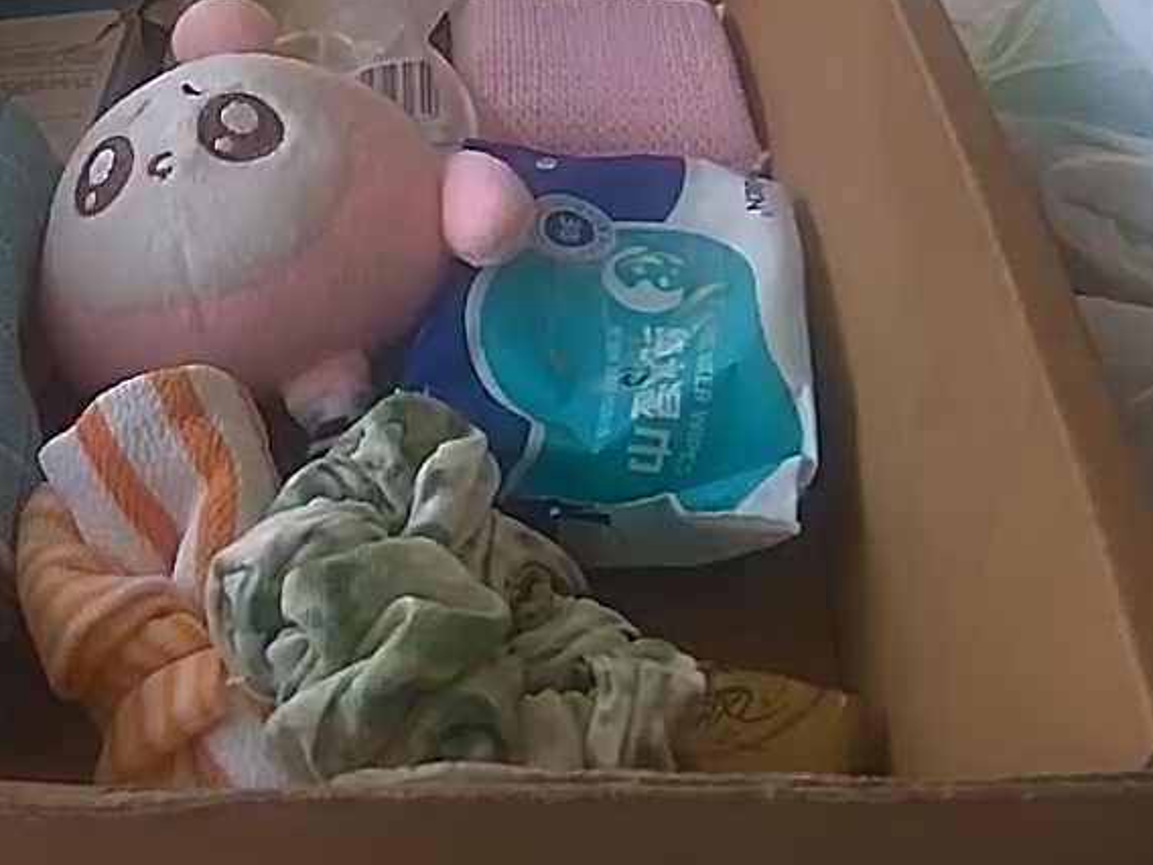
<question>Suppose a light puff of air blows the pink plush toy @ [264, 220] slightly toward the camera's right. Do the pink plush toy and the blue pack end up further apart or closer together?
Options: further apart | closer together</question>
<answer>closer together</answer>
<question>Would turning the camera right swing it away from or toward the orange-striped cloth @ [163, 468]?
Options: toward | away from</question>
<answer>away from</answer>
<question>If the arm must grab whichever item is horizontally nearer the right edge of the image, which does it take, the blue pack or the pink plush toy?
Options: the pink plush toy | the blue pack</question>
<answer>the blue pack</answer>
<question>Which of the pink plush toy or the blue pack survives longer if the picture is cropped downward from its top?
Options: the blue pack | the pink plush toy</question>
<answer>the blue pack</answer>
<question>In standard image coordinates, is the x value of the orange-striped cloth @ [163, 468] less than half the image width?
Options: no | yes</question>
<answer>yes</answer>
